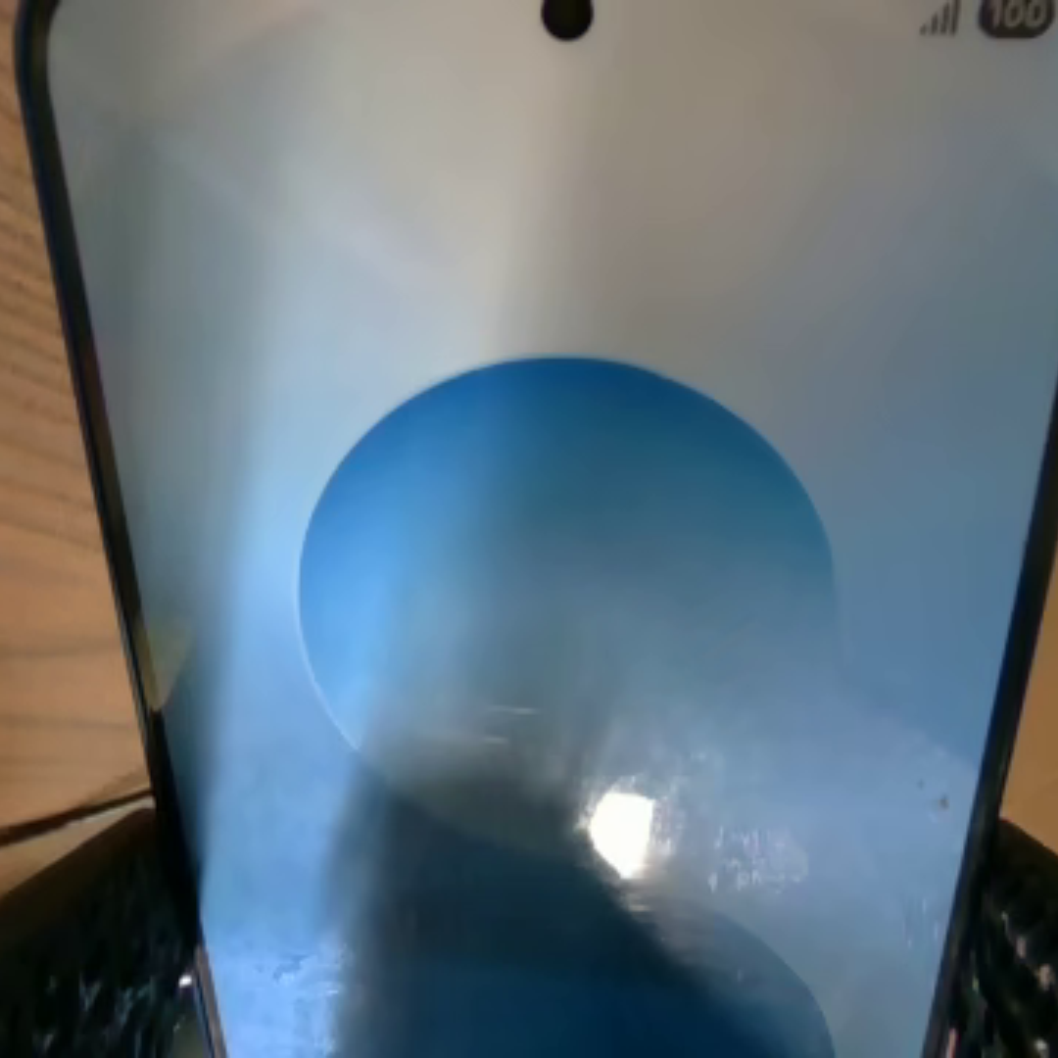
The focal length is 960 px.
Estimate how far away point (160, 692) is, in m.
0.09
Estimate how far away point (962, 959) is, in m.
0.09
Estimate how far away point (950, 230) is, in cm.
6.7
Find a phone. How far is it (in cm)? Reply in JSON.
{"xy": [583, 295], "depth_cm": 7.1}
